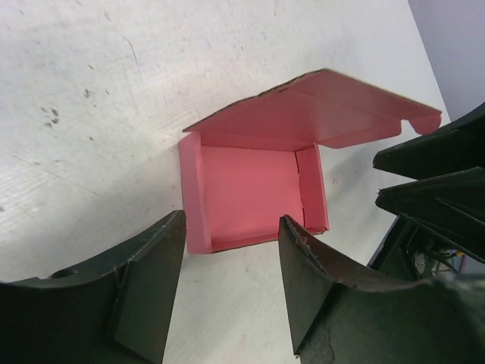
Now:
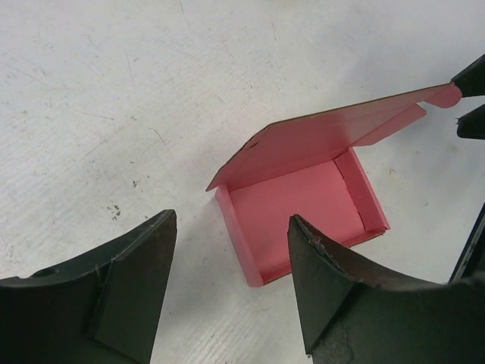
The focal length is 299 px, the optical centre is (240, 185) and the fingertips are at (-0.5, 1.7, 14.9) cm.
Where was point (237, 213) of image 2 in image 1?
[204, 173]
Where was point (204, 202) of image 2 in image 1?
[165, 147]
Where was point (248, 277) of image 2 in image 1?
[192, 243]
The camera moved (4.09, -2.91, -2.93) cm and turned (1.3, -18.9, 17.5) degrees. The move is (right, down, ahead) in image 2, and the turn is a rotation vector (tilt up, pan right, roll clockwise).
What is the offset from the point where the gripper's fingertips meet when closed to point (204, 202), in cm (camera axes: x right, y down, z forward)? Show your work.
In image 1: (165, 147)
Lens distortion: small
Corrected for the turn = (165, 147) rotated by (-1.3, 18.9, -17.5) degrees = (257, 164)
Disparity in x = 257 - 204 = 53 px
Pixels from centre = 257 - 240 = 17 px
Depth = (focal length * move right - pixels from centre * move ahead) / disparity = (299 * 4.09 - 17 * (-2.93)) / 53 = (1222.91 - (-49.81)) / 53 = 1272.72 / 53 = 24.0 cm
Right of the camera = (x - centre x) * depth / focal length = (204 - 240) * 24.0 / 299 = -2.9 cm
Down from the camera = (y - centre y) * depth / focal length = (202 - 185) * 24.0 / 299 = 1.4 cm
Offset = (right, down, depth) - fingertips = (-2.9, 1.4, 24.0) - (-0.5, 1.7, 14.9) = (-2.4, -0.3, 9.1) cm
Would the fingertips close on that exact spot? no
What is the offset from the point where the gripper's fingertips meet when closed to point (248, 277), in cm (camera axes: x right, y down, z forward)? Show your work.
In image 1: (192, 243)
Lens distortion: small
Corrected for the turn = (192, 243) rotated by (-1.3, 18.9, -17.5) degrees = (311, 247)
Disparity in x = 311 - 248 = 63 px
Pixels from centre = 311 - 240 = 71 px
Depth = (focal length * move right - pixels from centre * move ahead) / disparity = (299 * 4.09 - 71 * (-2.93)) / 63 = (1222.91 - (-208.03)) / 63 = 1430.94 / 63 = 22.7 cm
Right of the camera = (x - centre x) * depth / focal length = (248 - 240) * 22.7 / 299 = 0.6 cm
Down from the camera = (y - centre y) * depth / focal length = (277 - 185) * 22.7 / 299 = 7.0 cm
Offset = (right, down, depth) - fingertips = (0.6, 7.0, 22.7) - (-0.5, 1.7, 14.9) = (1.1, 5.3, 7.8) cm
Would the fingertips close on that exact spot? no
